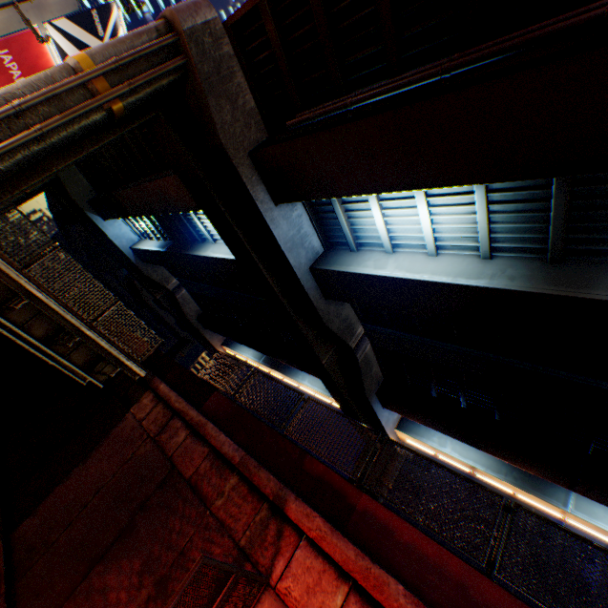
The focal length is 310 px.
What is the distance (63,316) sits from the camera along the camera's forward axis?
10383 mm

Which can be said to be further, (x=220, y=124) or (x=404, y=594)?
(x=220, y=124)

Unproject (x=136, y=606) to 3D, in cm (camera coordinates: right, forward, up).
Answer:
(-357, 656, -647)

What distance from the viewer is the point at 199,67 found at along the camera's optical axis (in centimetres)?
934

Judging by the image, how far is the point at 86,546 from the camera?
26.7 ft

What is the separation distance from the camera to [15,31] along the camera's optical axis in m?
14.9

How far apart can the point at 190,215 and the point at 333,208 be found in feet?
43.6

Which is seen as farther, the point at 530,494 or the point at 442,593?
the point at 530,494

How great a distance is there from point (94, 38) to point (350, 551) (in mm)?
26708

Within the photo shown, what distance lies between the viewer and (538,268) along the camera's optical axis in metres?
8.87

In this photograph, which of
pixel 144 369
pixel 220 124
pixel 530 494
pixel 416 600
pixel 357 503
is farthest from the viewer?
pixel 530 494

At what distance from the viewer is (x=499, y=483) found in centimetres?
1965

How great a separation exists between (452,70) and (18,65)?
70.4 ft

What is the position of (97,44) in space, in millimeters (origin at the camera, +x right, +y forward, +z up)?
(-12179, 18021, 15366)

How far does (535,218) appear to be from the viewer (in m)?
8.54

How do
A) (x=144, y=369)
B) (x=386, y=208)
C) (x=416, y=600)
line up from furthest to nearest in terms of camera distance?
(x=144, y=369) > (x=386, y=208) > (x=416, y=600)

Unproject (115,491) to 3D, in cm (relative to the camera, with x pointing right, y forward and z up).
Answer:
(-555, 904, -551)

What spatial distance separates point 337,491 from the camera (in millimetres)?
6648

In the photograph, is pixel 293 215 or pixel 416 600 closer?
pixel 416 600

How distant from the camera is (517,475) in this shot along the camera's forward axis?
18884 millimetres

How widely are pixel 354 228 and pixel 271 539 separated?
10.7 m

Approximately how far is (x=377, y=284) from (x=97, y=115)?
10385 mm

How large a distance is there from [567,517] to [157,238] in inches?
1425
